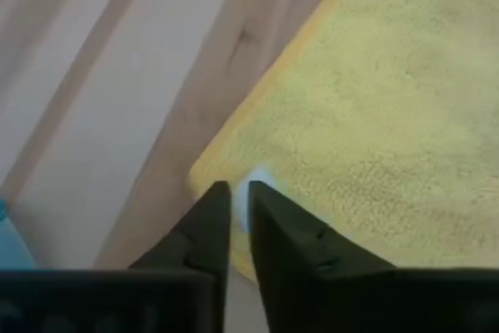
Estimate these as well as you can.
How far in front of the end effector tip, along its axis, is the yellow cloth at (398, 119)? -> 1.4 inches
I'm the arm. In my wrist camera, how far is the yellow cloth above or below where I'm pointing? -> 0.5 inches up
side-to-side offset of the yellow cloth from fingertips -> 2.5 inches right
